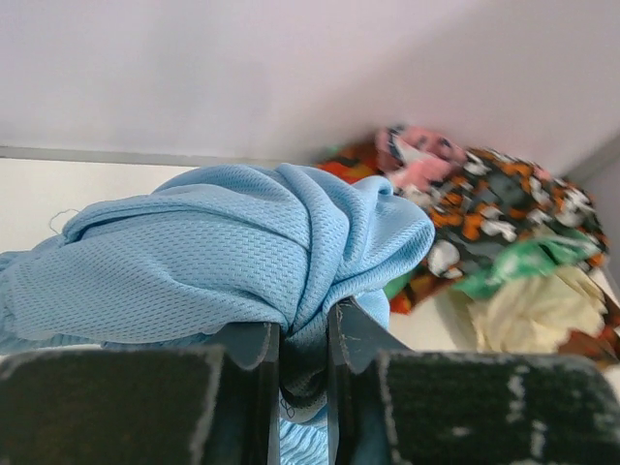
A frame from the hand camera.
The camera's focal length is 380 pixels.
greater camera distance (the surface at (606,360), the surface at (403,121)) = surface at (403,121)
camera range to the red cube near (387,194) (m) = red cube not found
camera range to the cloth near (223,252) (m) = 0.095
